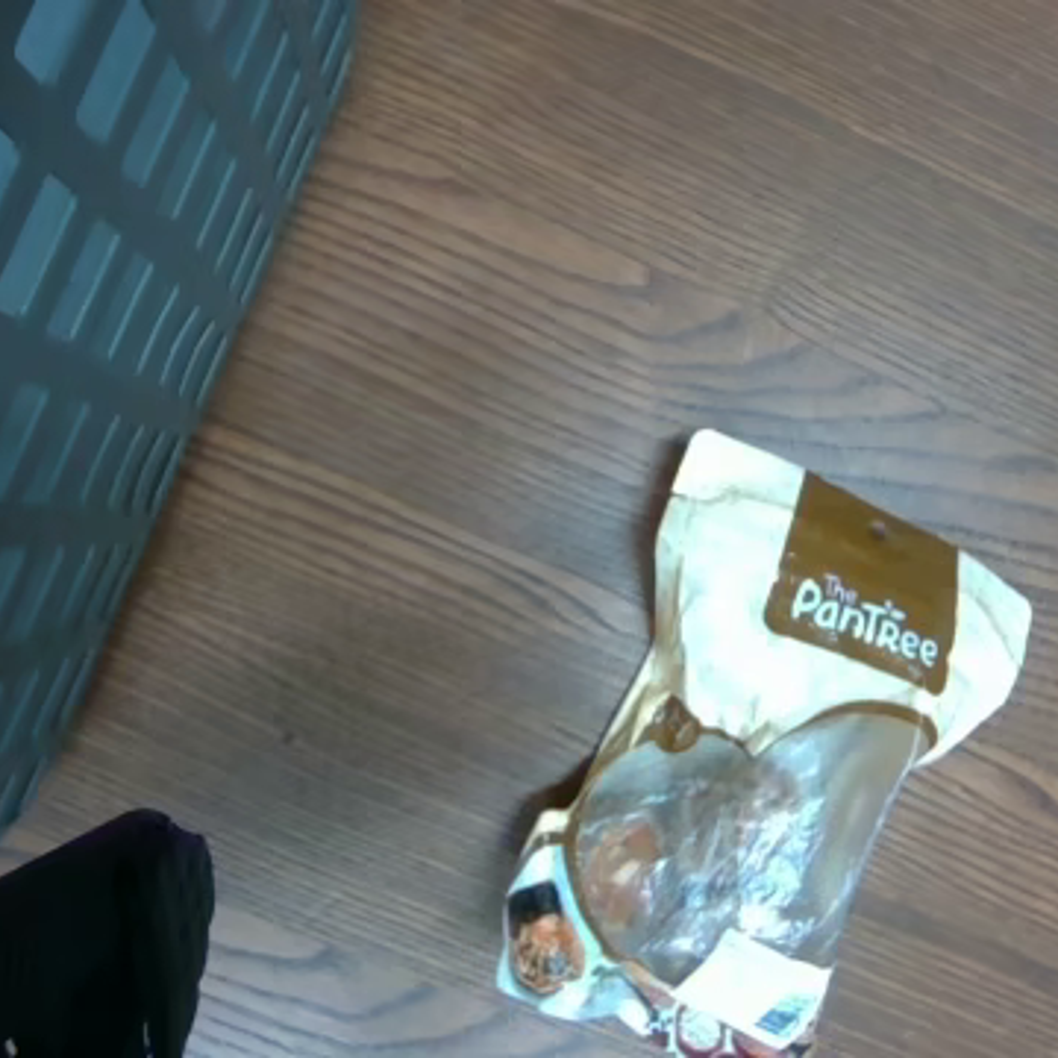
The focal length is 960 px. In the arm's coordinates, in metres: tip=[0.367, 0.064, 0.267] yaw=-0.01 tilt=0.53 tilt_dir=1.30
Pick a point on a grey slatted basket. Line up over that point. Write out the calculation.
Grey slatted basket: pixel (7, 174)
Where the gripper would land: (543, 655)
Offset right in the picture ≈ -0.100 m
Offset up in the picture ≈ 0.097 m
Picture right, in the arm's axes = (cos(yaw), sin(yaw)) = (cos(-0.01), sin(-0.01)) = (1.000, -0.010)
Picture up, in the arm's axes = (-sin(yaw), cos(yaw)) = (0.010, 1.000)
Move = offset right × picture right + offset up × picture up = -0.100 × (1.000, -0.010) + 0.097 × (0.010, 1.000) = (-0.099, 0.098) m
Target = tip + move = (0.367, 0.064) + (-0.099, 0.098) = (0.268, 0.162) m
Distance to move = √((-0.099)² + 0.098²) = 0.139 m
Lined up to begin with (within 0.02 m)? 0.139 ≥ 0.02, so no
